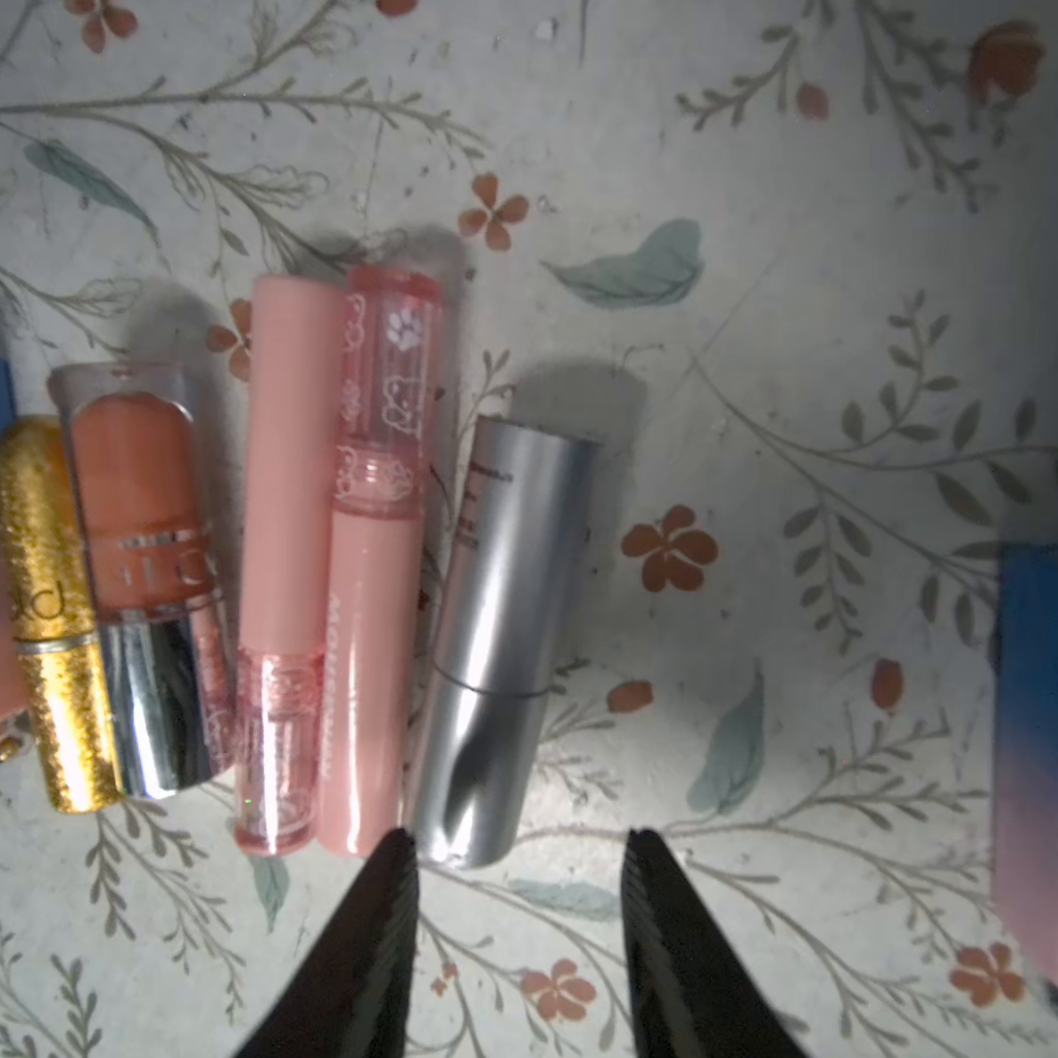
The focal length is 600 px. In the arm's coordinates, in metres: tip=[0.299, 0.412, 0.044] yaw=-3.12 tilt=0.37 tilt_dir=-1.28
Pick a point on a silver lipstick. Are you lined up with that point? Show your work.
Silver lipstick: pixel (506, 640)
Going straight down, the gripper lands at: (550, 769)
Offset right in the image ≈ -0.006 m
Offset up in the image ≈ 0.032 m
Image right, in the arm's axes = (cos(yaw), sin(yaw)) = (cos(-3.12), sin(-3.12)) = (-1.000, -0.022)
Image up, in the arm's axes = (-sin(yaw), cos(yaw)) = (0.022, -1.000)
Move = offset right × image right + offset up × image up = -0.006 × (-1.000, -0.022) + 0.032 × (0.022, -1.000) = (0.007, -0.032) m
Goal = tip + move = (0.299, 0.412) + (0.007, -0.032) = (0.306, 0.380) m
Distance to move = √(0.007² + (-0.032)²) = 0.033 m
Lined up (within 0.02 m)? 0.033 ≥ 0.02, so no
